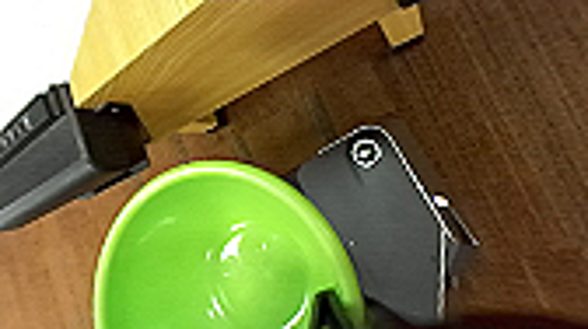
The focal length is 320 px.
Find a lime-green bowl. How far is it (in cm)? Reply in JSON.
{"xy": [218, 253], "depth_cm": 17.6}
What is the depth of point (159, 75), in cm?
22.2
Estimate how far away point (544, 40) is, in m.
0.718
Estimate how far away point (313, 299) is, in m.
0.142
